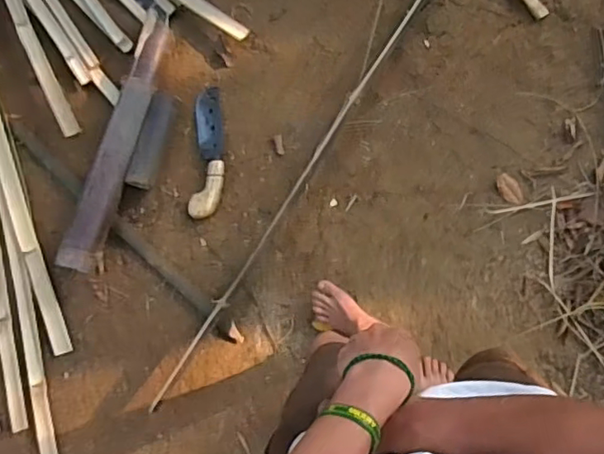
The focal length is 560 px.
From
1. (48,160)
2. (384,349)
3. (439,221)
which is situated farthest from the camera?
(48,160)

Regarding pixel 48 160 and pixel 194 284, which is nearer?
pixel 194 284

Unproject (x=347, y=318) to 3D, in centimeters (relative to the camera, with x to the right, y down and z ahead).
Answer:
(12.2, 22.1, 135.5)

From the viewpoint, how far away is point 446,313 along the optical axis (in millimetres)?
1394

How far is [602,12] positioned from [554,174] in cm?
52.7

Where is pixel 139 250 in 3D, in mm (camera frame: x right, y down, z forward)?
(-401, 62, 1586)

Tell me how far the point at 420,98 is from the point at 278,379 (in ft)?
2.760

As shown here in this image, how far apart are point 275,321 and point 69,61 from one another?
962 mm

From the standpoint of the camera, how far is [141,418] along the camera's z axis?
1515 millimetres

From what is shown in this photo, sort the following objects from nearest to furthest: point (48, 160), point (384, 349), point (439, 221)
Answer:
point (384, 349)
point (439, 221)
point (48, 160)

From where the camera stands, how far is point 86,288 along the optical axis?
1.625m

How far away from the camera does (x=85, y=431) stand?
1555 mm

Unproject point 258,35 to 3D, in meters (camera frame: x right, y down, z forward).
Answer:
(-0.109, -0.562, 1.690)

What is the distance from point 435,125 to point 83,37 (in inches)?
41.47

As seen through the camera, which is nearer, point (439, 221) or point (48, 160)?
point (439, 221)

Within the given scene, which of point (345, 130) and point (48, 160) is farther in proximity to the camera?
point (48, 160)

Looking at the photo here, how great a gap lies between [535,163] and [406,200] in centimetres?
36.5

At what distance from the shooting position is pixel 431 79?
152.8 cm

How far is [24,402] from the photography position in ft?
5.186

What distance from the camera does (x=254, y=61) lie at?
5.488 ft

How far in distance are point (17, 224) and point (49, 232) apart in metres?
0.078

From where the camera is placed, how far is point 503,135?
144.9 cm

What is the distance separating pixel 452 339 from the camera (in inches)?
54.20
